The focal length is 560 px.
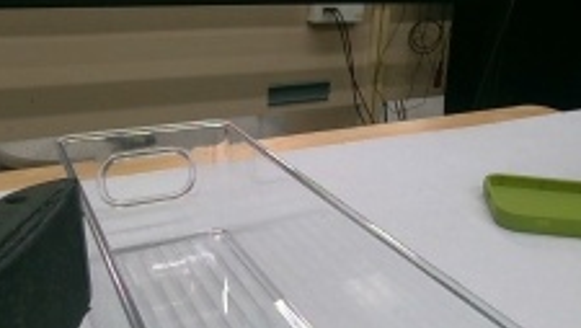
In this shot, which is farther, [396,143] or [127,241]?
[396,143]

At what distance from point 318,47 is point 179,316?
59.11 inches

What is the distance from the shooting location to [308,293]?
0.289m

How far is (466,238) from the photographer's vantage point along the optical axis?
371mm

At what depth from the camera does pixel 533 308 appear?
0.299 meters

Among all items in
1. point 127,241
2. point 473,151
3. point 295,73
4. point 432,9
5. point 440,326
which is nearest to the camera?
point 440,326

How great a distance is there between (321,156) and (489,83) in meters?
1.283

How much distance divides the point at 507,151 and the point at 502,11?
115.7cm

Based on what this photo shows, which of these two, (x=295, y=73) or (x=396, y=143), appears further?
(x=295, y=73)

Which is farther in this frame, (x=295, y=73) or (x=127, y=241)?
(x=295, y=73)

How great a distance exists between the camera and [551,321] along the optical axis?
0.289 meters

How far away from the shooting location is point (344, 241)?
23.8 cm

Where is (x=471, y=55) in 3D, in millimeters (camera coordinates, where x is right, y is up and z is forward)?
(531, 319, 1648)

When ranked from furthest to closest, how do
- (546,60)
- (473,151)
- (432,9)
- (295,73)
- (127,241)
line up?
(432,9) → (295,73) → (546,60) → (473,151) → (127,241)

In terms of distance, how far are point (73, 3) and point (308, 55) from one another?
2.604ft

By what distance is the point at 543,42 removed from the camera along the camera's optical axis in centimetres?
153.6

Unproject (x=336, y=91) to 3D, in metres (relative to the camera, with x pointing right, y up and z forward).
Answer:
(0.149, 0.233, 1.809)

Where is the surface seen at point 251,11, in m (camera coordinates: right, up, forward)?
(-0.108, 0.425, 1.562)

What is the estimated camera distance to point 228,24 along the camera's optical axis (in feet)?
5.064

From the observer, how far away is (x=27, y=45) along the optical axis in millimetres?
1332

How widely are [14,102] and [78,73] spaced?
0.168 m

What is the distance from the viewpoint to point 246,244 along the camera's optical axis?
348mm

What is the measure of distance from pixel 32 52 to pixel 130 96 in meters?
0.264
